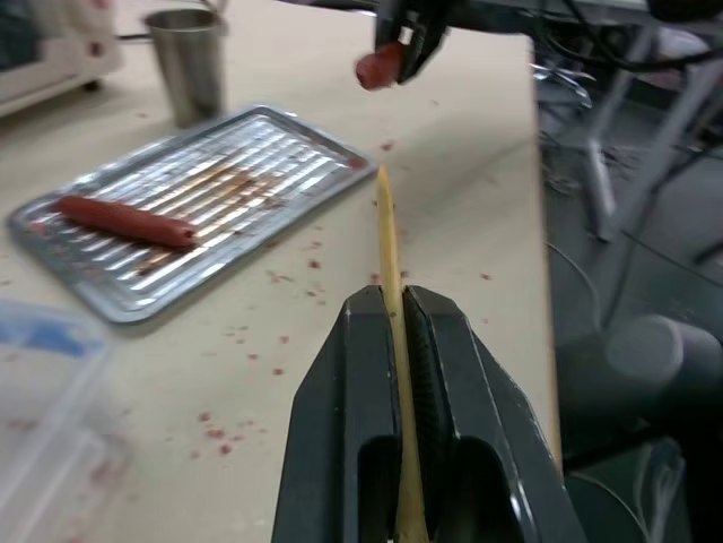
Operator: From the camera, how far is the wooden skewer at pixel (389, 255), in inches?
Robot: Depth: 4.3 in.
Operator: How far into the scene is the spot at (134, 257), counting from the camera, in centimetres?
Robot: It's roughly 26.1 cm from the lens.
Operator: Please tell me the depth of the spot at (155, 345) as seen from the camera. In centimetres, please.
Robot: The camera is 21.7 cm from the spot at (155, 345).
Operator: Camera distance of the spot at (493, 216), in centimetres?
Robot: Somewhere near 32.2 cm.
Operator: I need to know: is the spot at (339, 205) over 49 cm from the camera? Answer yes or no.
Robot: No
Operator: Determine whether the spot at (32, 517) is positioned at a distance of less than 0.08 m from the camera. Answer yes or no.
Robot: No
